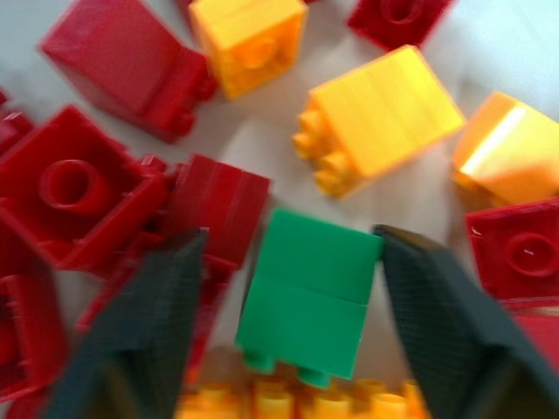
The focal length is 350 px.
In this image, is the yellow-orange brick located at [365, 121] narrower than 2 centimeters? no
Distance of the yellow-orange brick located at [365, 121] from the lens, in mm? around 100 millimeters
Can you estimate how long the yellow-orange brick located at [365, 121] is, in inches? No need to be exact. around 2 inches
